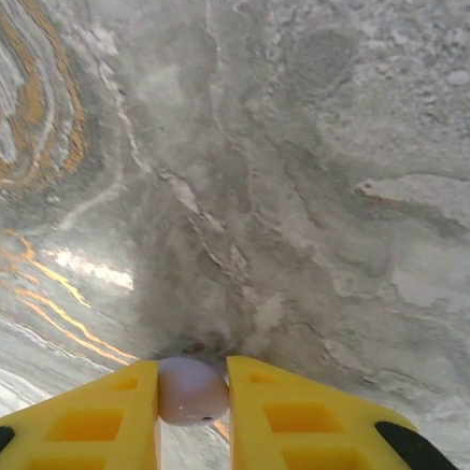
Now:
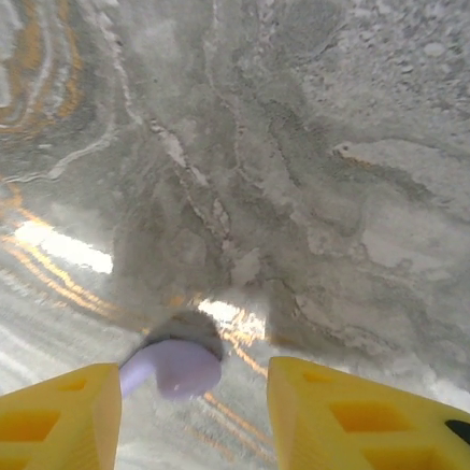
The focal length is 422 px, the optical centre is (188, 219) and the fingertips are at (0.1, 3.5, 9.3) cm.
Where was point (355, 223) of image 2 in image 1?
[383, 263]
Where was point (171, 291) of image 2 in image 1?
[192, 339]
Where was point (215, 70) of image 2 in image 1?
[223, 113]
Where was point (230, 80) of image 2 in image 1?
[240, 122]
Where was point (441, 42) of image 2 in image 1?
[466, 69]
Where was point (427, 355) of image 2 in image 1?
out of view
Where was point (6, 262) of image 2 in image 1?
[24, 315]
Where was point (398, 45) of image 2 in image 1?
[418, 76]
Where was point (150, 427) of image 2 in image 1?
out of view
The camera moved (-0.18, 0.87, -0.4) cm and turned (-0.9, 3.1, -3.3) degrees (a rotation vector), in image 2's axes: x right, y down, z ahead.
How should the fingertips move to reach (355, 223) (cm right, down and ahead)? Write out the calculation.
Same point in image 1: (383, 263)
Lens distortion: small
Corrected for the turn = (383, 263) rotated by (0.9, -3.1, 3.3) degrees = (353, 266)
Shift in y = 266 − 223 = 43 px
Pixels from centre = 266 − 219 = 47 px
Depth = (focal length × move down − pixels from centre × move ahead) / shift = (422 × 0.87 − 47 × (-0.4)) / 43 = (367.14 − (-18.8)) / 43 = 385.94 / 43 = 9.0 cm
Right of the camera = (x − centre x) × depth / focal length = (355 − 188) × 9.0 / 422 = 3.6 cm
Down from the camera = (y − centre y) × depth / focal length = (223 − 219) × 9.0 / 422 = 0.1 cm
Offset = (right, down, depth) − fingertips = (3.6, 0.1, 9.0) − (0.1, 3.5, 9.3) = (3.5, -3.4, -0.3) cm
Between the fingers? no
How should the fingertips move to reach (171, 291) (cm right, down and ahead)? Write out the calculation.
Same point in image 1: (192, 339)
Lens distortion: small
Corrected for the turn = (192, 339) rotated by (0.9, -3.1, 3.3) degrees = (162, 331)
Shift in y = 331 − 291 = 40 px
Pixels from centre = 331 − 219 = 112 px
Depth = (focal length × move down − pixels from centre × move ahead) / shift = (422 × 0.87 − 112 × (-0.4)) / 40 = (367.14 − (-44.8)) / 40 = 411.94 / 40 = 10.3 cm
Right of the camera = (x − centre x) × depth / focal length = (171 − 188) × 10.3 / 422 = -0.4 cm
Down from the camera = (y − centre y) × depth / focal length = (291 − 219) × 10.3 / 422 = 1.8 cm
Offset = (right, down, depth) − fingertips = (-0.4, 1.8, 10.3) − (0.1, 3.5, 9.3) = (-0.5, -1.7, 1.0) cm
Between the fingers? no
